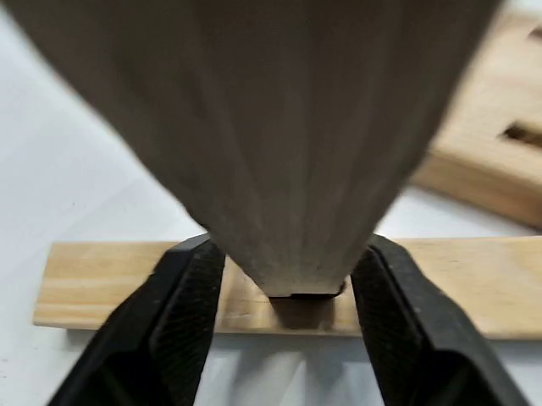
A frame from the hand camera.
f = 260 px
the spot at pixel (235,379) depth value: 10.6 cm
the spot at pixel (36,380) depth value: 11.3 cm
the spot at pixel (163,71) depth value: 2.7 cm
